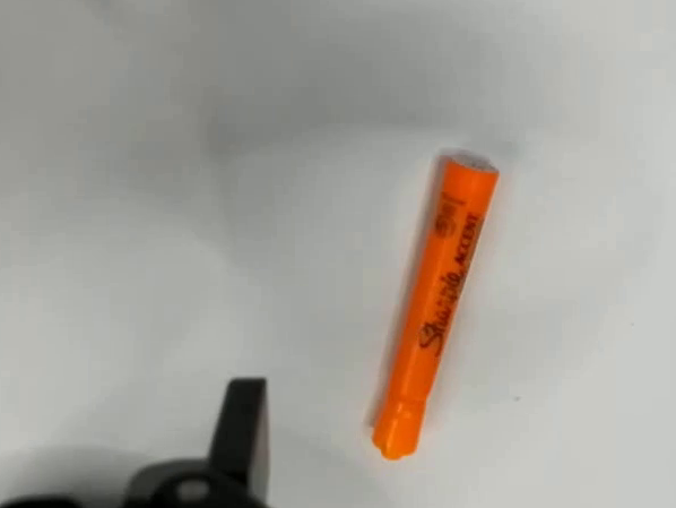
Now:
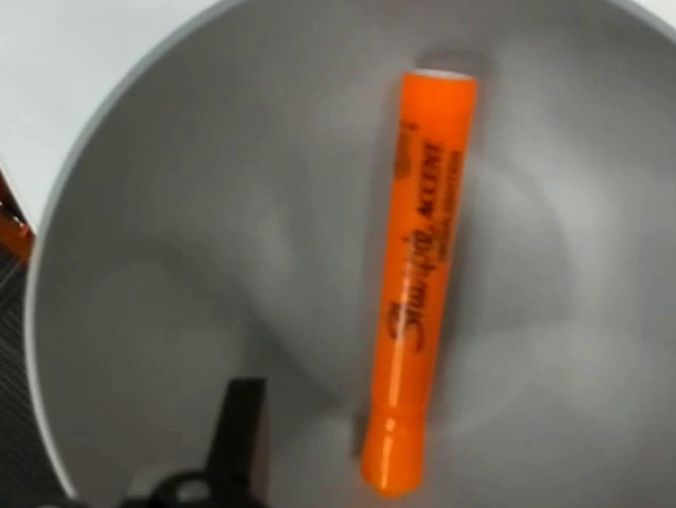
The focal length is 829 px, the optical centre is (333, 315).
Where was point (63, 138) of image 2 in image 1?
out of view
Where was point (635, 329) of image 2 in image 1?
out of view
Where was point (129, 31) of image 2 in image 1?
out of view
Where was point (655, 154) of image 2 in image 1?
out of view
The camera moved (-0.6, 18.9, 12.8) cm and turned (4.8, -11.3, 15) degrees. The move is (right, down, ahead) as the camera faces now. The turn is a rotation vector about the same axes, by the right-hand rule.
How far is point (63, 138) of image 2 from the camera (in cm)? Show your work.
Same point in image 1: out of view, so can't triangulate
Estimated depth ≈ 22.9 cm
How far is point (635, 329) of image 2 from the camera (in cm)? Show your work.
Same point in image 1: out of view, so can't triangulate
Estimated depth ≈ 22.4 cm
